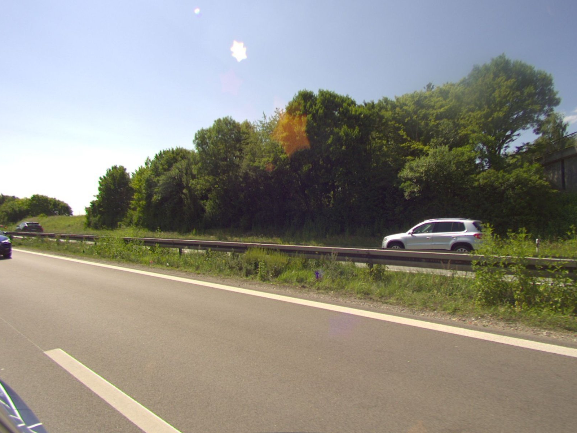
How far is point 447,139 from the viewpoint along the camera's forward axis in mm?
32477

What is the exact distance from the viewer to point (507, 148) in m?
30.7

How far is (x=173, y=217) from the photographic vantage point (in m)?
54.1

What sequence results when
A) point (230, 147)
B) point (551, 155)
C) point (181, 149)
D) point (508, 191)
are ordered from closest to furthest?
point (508, 191) < point (551, 155) < point (230, 147) < point (181, 149)

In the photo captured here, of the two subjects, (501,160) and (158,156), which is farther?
(158,156)

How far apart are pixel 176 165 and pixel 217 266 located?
50217mm

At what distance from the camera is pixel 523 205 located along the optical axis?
24.4 metres

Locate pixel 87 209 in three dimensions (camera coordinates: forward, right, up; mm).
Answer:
(77075, -42885, 1404)

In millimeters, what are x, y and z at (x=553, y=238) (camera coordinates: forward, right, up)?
(11648, 8623, -704)

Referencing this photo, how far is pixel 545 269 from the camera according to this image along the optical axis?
18.8 ft

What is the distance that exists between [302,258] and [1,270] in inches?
387

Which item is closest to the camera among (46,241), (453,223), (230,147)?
(46,241)

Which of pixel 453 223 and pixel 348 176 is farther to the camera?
pixel 348 176

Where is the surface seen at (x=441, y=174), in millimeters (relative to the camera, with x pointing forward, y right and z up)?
(29171, 12452, 3349)

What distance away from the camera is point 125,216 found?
66.8 m

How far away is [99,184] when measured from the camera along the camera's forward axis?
7209 cm

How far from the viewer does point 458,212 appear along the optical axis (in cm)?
2748

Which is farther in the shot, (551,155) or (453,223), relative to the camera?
(551,155)

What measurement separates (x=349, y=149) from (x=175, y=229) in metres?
31.1

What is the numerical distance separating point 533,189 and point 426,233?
7.59 m

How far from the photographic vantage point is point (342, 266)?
7.98 m

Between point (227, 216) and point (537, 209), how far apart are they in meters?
32.9

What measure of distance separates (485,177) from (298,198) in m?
18.7
